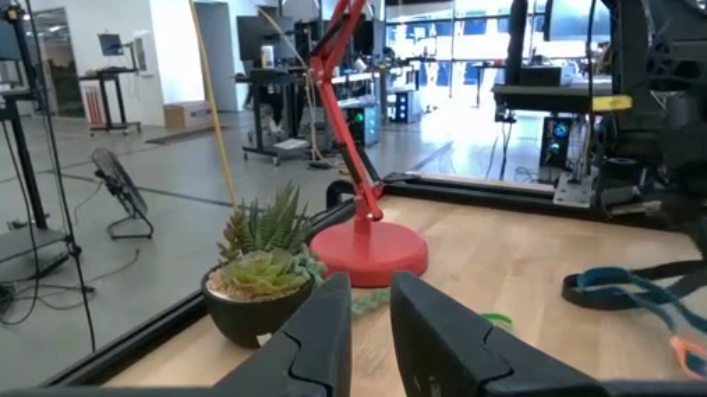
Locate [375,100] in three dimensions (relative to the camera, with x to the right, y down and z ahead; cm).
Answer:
(20.5, -93.4, 437.1)

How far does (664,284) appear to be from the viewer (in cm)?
48.2

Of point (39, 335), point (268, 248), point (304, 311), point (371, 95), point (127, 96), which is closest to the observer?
point (304, 311)

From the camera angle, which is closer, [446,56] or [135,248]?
[135,248]

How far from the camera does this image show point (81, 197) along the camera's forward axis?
3154 mm

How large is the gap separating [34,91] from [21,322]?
1.11 m

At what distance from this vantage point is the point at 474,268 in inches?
21.67

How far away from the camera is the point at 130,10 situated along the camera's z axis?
4.74 metres

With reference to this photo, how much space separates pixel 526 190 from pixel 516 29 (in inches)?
25.52

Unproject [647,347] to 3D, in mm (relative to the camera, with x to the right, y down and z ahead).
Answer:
(255, 130, 404)

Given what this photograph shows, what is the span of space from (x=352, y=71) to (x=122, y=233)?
218.0cm

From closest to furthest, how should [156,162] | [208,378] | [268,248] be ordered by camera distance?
[208,378] < [268,248] < [156,162]

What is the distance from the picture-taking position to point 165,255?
2.26 m

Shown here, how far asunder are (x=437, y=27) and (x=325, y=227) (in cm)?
430.5

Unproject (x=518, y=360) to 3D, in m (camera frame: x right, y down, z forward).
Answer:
(0.023, 0.023, 0.064)

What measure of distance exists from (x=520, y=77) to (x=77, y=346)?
1.73 metres

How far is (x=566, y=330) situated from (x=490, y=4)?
4.53 metres

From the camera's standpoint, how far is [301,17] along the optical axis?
4.56 m

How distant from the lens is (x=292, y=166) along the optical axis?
380.4cm

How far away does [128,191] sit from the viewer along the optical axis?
2491mm

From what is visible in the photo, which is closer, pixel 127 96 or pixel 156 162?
pixel 156 162

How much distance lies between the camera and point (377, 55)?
14.740ft

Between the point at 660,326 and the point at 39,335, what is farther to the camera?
the point at 39,335
